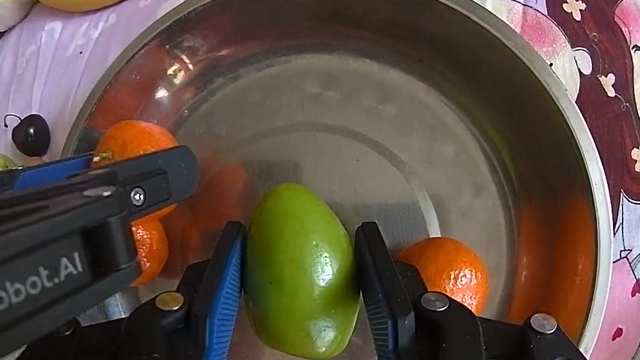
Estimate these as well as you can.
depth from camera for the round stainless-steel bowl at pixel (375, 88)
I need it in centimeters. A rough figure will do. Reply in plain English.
The round stainless-steel bowl at pixel (375, 88) lies at roughly 16 cm from the camera.
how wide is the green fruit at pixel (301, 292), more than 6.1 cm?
no
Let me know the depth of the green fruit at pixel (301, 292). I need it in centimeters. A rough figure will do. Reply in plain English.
Measured from the camera, the green fruit at pixel (301, 292) is 10 cm away.
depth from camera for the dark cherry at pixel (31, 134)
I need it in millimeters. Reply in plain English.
The z-distance from the camera to the dark cherry at pixel (31, 134) is 194 mm.
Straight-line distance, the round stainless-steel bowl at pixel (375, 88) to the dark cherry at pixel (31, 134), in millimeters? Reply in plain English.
The distance from the round stainless-steel bowl at pixel (375, 88) to the dark cherry at pixel (31, 134) is 209 mm.
